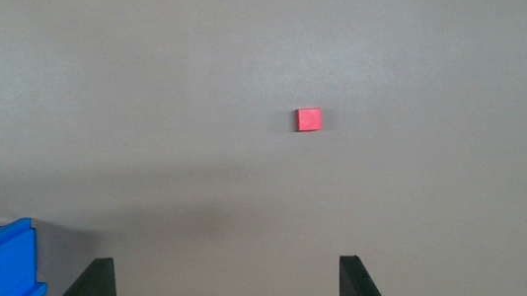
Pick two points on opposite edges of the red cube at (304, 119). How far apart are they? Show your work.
Physical size ≈ 4.1 cm
Opposite edges: (296, 120), (321, 118)
Size in the image = √((321 - 296)² + (120 - 118)²) = 25 px
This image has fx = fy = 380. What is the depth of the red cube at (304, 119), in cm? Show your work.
Depth = focal length × physical size / size in the image = 380 × 4.1 / 25 = 62.3 cm
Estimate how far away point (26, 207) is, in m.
0.664
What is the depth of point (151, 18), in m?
0.640
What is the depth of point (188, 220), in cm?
65.5
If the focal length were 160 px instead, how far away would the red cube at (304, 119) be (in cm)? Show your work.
Depth = focal length × physical size / size in the image = 160 × 4.1 / 25 = 26.2 cm
